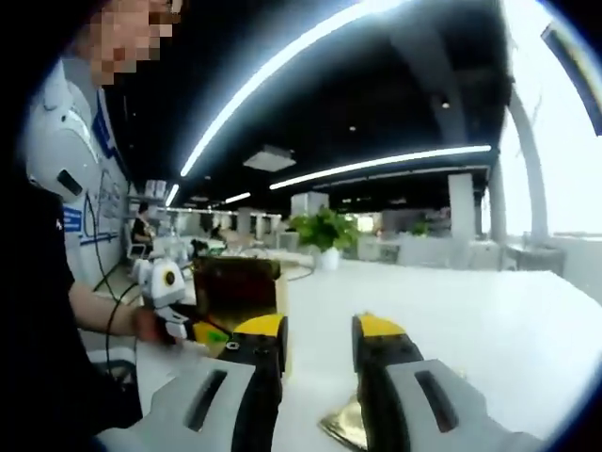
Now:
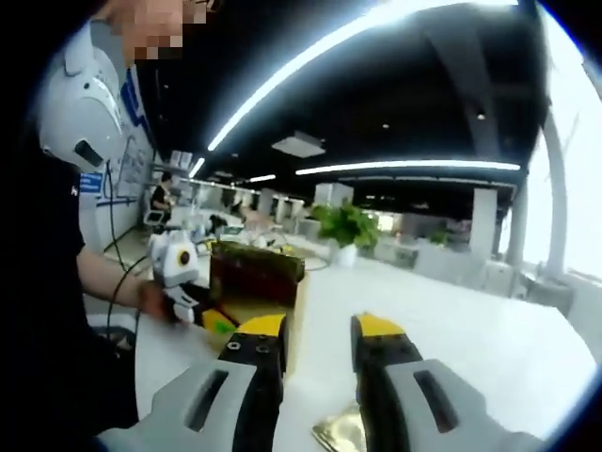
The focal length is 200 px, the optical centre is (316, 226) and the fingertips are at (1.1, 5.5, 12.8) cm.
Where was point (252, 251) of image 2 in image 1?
[231, 259]
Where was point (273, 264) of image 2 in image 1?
[251, 267]
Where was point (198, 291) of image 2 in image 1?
[186, 308]
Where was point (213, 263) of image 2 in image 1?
[196, 277]
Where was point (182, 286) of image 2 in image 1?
[172, 306]
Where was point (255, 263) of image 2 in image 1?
[234, 268]
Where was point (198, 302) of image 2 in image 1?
[188, 318]
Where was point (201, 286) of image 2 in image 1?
[189, 304]
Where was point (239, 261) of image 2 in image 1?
[219, 269]
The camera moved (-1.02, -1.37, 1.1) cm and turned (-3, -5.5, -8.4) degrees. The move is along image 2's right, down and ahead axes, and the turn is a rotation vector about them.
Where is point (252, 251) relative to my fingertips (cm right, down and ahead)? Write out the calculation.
Match in image 1: (231, 259)
Lens distortion: small
With the camera's turn undone = (231, 259) rotated by (3, 5.5, 8.4) degrees = (250, 237)
Disparity in y = 237 − 251 = -14 px
Pixels from centre = 237 − 226 = 11 px
Depth = (focal length × move down − pixels from centre × move ahead) / disparity = (200 × (-1.37) − 11 × 1.1) / (-14) = (-274 − 12.1) / (-14) = -286.1 / (-14) = 20.4 cm
Right of the camera ≈ -6.8 cm
Down from the camera ≈ 2.8 cm
Offset = (right, down, depth) − fingertips = (-6.8, 2.8, 20.4) − (1.1, 5.5, 12.8) = (-7.9, -2.7, 7.6) cm
Would closing now pinch that exact spot? no
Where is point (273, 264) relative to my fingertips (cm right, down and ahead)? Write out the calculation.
Match in image 1: (251, 267)
Lens distortion: too large to triangulate
Depth ≈ 20.3 cm
Right of the camera ≈ -4.5 cm
Down from the camera ≈ 4.0 cm
Offset = (right, down, depth) − fingertips = (-4.5, 4.0, 20.3) − (1.1, 5.5, 12.8) = (-5.6, -1.5, 7.5) cm
Would closing now pinch that exact spot? no
